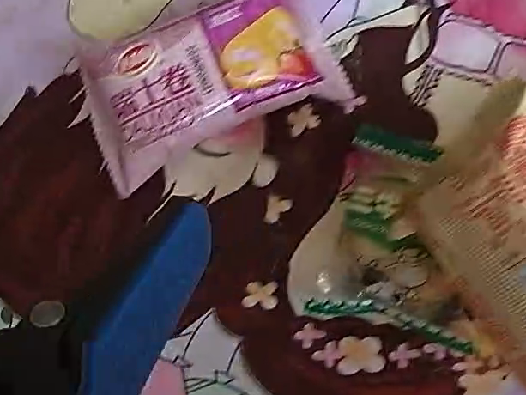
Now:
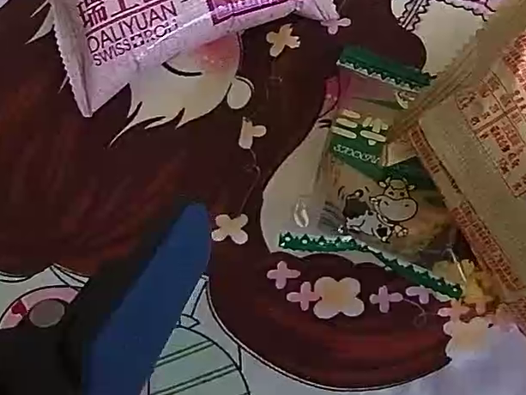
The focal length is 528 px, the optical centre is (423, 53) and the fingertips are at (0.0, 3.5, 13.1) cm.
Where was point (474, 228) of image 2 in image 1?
[472, 297]
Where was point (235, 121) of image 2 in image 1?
[262, 198]
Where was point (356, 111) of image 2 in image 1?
[371, 186]
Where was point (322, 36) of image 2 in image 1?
[339, 115]
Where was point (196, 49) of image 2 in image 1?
[222, 132]
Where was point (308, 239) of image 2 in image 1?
[331, 304]
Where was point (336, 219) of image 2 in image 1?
[355, 286]
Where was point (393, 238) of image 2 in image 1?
[408, 302]
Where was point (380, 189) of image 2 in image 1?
[394, 258]
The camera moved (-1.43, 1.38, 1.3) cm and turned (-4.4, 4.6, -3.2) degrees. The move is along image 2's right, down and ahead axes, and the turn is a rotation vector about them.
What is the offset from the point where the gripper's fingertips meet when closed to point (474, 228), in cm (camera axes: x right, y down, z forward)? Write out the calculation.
Match in image 1: (472, 297)
Lens distortion: large, but it has little effect on this depth
Without the rotation = (472, 297) rotated by (4.4, -4.6, 3.2) degrees = (417, 250)
Disparity in x = 417 - 474 = -57 px
Pixels from centre = 417 - 423 = -6 px
Depth = (focal length * move right - pixels from centre * move ahead) / disparity = (528 * (-1.43) - (-6) * 1.3) / (-57) = (-755.04 - (-7.8)) / (-57) = -747.24 / (-57) = 13.1 cm
Right of the camera ≈ 1.3 cm
Down from the camera ≈ 4.5 cm
From the fingertips = (right, down, depth) - fingertips = (1.3, 4.5, 13.1) - (0.0, 3.5, 13.1) = (1.3, 1.0, 0.0) cm
Would closing now pinch that exact spot? maybe
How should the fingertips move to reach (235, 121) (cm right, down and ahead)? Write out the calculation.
Match in image 1: (262, 198)
Lens distortion: too large to triangulate
Estimated depth ≈ 18.9 cm
Right of the camera ≈ -7.1 cm
Down from the camera ≈ 2.5 cm
From the fingertips = (right, down, depth) - fingertips = (-7.1, 2.5, 18.9) - (0.0, 3.5, 13.1) = (-7.1, -1.0, 5.8) cm
Would closing now pinch that exact spot? no
